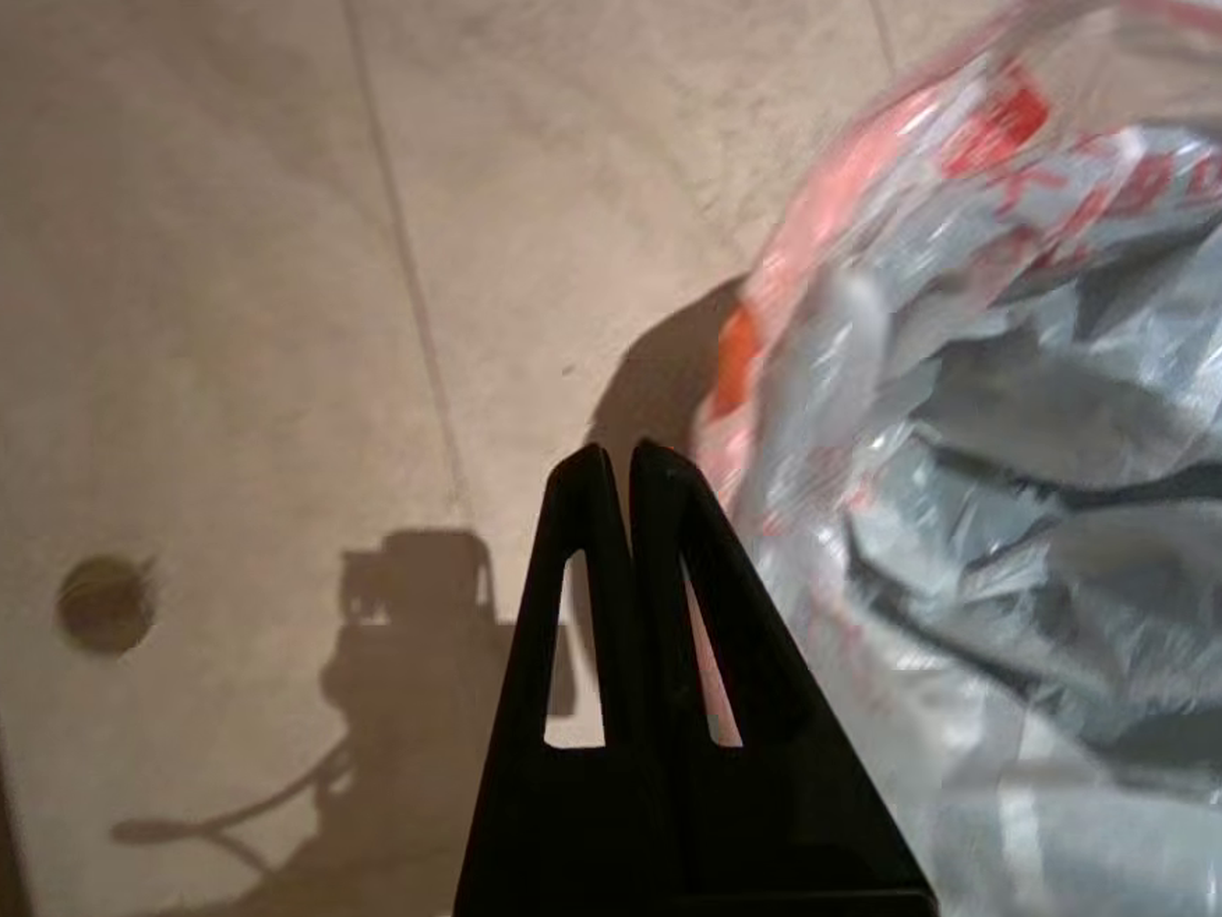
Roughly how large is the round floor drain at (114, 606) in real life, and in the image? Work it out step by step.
Real size ≈ 6.1 cm
Edge pixels: (59, 593), (153, 616)
Size in the image = √((153 - 59)² + (616 - 593)²) = 97 px
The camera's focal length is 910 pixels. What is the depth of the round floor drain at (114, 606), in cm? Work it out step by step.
Distance = focal length · real size / size in the image = 910 · 6.1 / 97 = 57.2 cm
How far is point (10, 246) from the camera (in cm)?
57.1
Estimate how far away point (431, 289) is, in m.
0.56
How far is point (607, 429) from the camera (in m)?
0.55
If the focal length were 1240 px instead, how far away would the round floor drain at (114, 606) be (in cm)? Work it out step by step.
Distance = focal length · real size / size in the image = 1240 · 6.1 / 97 = 78.0 cm
